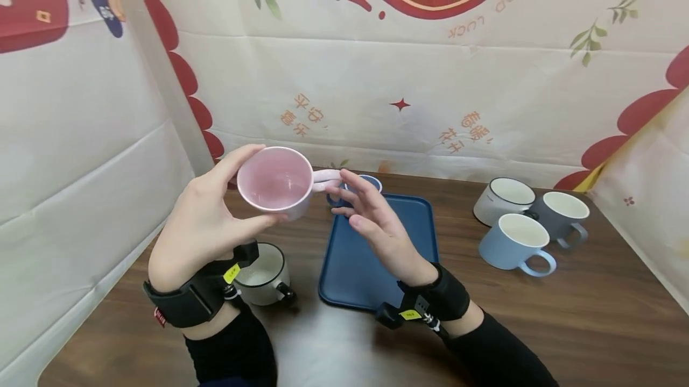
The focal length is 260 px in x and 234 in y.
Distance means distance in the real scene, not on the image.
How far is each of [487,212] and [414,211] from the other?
14.9 cm

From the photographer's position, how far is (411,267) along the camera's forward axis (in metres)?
0.277

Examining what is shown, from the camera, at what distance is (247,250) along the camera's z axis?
0.286 m

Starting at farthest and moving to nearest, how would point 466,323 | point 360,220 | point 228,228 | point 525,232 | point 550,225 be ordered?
point 550,225 > point 525,232 > point 466,323 > point 360,220 > point 228,228

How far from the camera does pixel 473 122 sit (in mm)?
564

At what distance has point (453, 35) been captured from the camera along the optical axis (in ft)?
1.452

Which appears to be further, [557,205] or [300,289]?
[557,205]

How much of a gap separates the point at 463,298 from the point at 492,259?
263mm

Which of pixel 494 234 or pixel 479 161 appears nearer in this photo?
pixel 494 234

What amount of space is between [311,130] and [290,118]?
60 mm

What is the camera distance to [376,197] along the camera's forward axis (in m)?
0.294

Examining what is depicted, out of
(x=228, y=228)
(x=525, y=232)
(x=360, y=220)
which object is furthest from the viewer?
(x=525, y=232)

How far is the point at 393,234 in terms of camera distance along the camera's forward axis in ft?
0.911

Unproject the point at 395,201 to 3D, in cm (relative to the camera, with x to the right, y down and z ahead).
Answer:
(14.2, 2.2, 59.4)

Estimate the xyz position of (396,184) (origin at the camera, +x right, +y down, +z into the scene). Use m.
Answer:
(0.162, -0.025, 0.665)

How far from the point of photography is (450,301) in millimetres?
281

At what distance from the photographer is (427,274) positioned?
0.289 meters

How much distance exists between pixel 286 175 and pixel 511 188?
0.471 m

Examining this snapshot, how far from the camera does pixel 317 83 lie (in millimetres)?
537

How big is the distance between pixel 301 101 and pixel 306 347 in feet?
1.721

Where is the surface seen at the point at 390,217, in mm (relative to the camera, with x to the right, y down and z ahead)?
(63, 30, 286)

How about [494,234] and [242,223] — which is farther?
[494,234]

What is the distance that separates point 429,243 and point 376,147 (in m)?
0.292
